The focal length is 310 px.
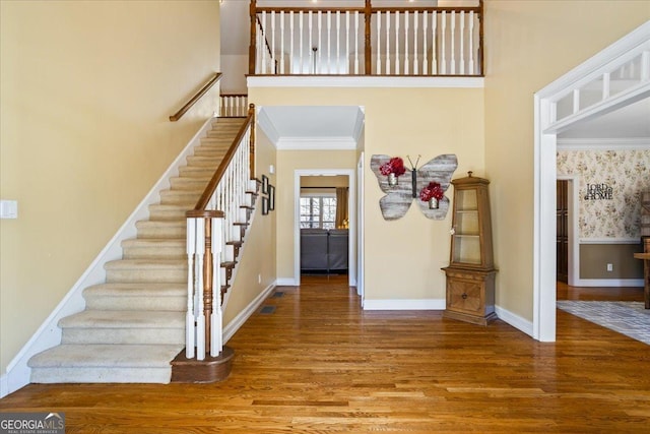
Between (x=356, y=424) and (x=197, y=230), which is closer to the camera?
(x=356, y=424)

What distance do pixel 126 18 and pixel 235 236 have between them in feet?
8.30

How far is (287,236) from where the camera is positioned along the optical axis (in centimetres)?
572

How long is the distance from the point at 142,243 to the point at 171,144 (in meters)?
1.52

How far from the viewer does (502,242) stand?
363 cm

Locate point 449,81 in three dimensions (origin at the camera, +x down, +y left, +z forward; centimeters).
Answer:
(-176, -162, 408)

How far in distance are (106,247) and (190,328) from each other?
1418 mm

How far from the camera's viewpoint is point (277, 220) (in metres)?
5.71

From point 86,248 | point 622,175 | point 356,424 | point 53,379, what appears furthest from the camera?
point 622,175

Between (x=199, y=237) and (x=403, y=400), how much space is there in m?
1.77

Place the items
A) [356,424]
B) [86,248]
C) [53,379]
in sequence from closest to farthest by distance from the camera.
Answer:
[356,424] < [53,379] < [86,248]

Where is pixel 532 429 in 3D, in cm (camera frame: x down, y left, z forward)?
(119, -116, 175)

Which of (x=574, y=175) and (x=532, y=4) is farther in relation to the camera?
(x=574, y=175)

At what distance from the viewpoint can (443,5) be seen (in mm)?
5648

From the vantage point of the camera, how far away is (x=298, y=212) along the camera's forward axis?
5738mm

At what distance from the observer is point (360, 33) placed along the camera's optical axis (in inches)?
263

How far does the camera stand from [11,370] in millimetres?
2100

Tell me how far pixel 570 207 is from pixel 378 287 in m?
4.29

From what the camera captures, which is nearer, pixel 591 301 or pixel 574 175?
pixel 591 301

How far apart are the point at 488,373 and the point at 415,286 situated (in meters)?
1.76

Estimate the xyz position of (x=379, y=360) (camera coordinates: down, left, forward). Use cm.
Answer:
(120, -45, 261)

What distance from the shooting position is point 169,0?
405 centimetres

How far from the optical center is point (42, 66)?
2305 mm
